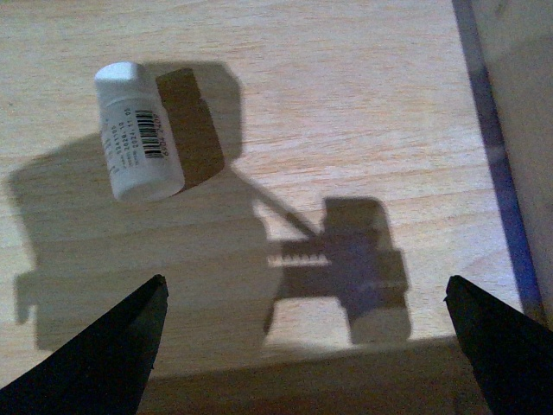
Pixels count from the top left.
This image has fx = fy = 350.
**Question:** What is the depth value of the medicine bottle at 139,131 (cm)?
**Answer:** 13.4 centimeters

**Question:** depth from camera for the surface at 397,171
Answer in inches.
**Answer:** 6.3 inches

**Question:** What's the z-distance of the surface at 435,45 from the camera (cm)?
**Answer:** 17.1 centimeters

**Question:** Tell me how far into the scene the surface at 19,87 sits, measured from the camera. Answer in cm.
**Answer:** 16.6 centimeters

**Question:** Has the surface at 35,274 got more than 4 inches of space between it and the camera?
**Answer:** Yes

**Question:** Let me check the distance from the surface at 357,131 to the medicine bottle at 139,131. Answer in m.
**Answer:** 0.096 meters

